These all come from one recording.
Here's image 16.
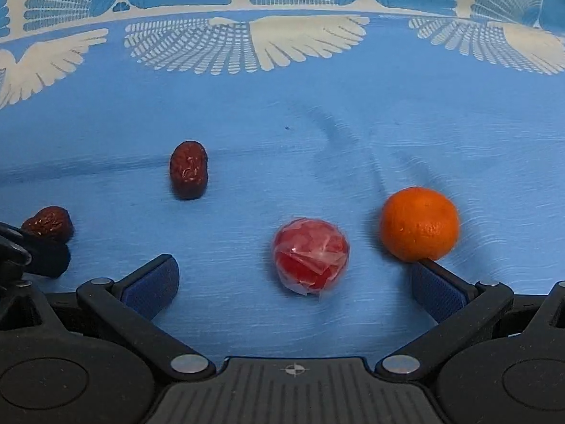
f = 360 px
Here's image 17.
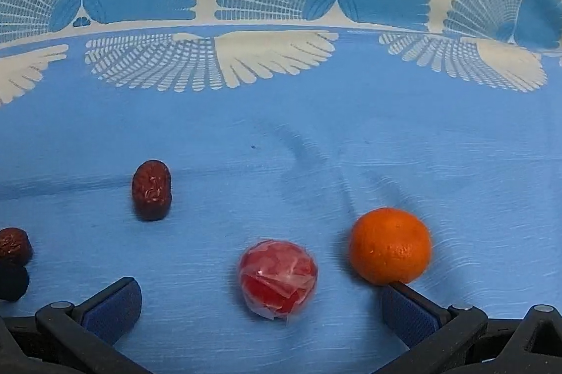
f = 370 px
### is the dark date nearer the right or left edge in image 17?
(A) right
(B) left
B

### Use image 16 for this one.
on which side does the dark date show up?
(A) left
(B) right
A

